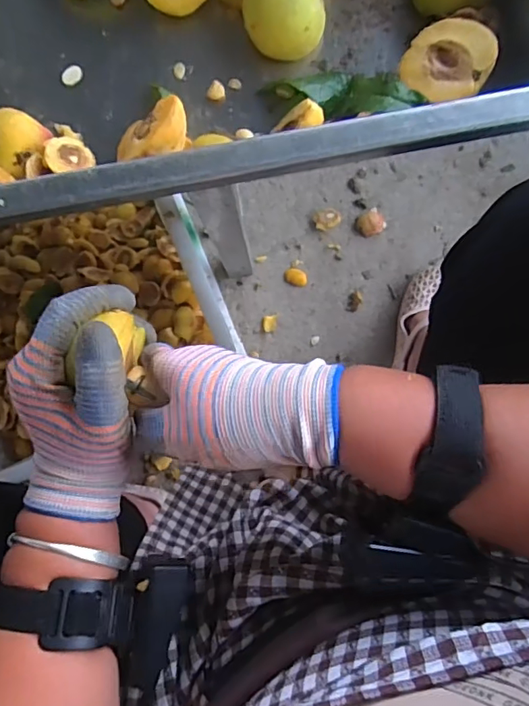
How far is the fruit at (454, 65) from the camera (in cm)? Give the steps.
Opposite edges: (400, 60), (496, 60)
Real size ≈ 6.6 cm
Apparent size = 496 − 400 = 96 px
Focal length ≈ 510 px
Depth = focal length × real size ÷ apparent size = 510 × 6.6 ÷ 96 = 35.1 cm
